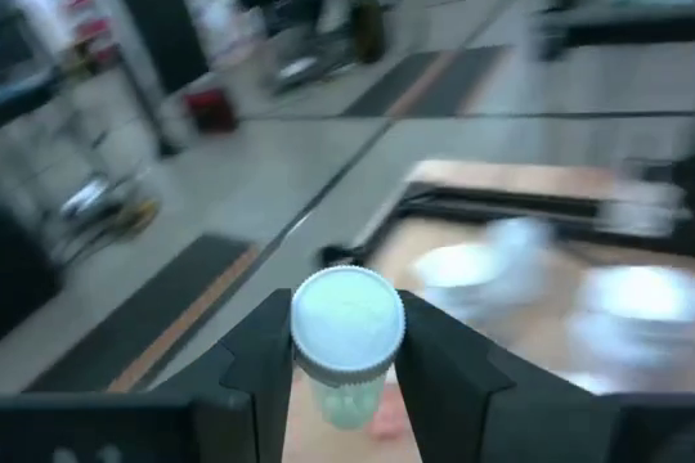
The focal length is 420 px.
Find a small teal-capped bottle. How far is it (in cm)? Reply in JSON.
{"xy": [348, 337], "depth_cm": 8.8}
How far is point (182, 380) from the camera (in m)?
0.06
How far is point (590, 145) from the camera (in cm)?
194.1
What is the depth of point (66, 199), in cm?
306.9
